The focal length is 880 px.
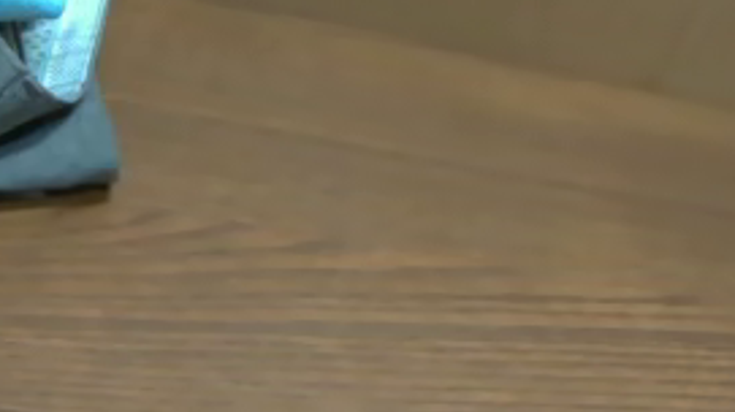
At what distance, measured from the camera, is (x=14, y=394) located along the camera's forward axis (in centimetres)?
29.4

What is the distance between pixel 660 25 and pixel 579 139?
0.464 ft

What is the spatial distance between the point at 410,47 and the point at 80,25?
26.2 centimetres

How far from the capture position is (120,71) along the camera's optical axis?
0.481 m

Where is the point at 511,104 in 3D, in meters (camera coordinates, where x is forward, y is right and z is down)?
(0.594, 0.096, -0.069)

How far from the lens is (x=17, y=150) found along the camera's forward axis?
355 millimetres

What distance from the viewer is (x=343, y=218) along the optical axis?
431 mm

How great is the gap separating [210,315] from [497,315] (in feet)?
0.434

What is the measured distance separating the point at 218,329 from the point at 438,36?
13.93 inches

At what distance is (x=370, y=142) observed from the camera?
0.498 meters

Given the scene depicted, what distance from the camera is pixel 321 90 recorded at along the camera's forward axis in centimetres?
53.1

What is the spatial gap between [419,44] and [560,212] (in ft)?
0.641

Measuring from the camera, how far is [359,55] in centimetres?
59.1

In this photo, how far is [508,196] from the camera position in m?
0.494

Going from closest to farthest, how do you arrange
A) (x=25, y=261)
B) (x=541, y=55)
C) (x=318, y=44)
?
(x=25, y=261) → (x=318, y=44) → (x=541, y=55)

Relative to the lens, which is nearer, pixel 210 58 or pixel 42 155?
pixel 42 155

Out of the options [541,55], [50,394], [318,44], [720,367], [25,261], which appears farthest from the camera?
[541,55]

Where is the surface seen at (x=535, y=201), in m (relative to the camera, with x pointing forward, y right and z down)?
(0.497, 0.093, -0.003)

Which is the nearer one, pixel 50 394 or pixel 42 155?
pixel 50 394

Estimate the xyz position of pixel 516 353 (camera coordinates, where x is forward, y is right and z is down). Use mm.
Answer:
(388, 63, 63)

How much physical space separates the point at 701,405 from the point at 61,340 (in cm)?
26.9

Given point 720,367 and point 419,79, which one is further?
point 419,79

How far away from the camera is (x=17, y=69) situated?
32.9cm
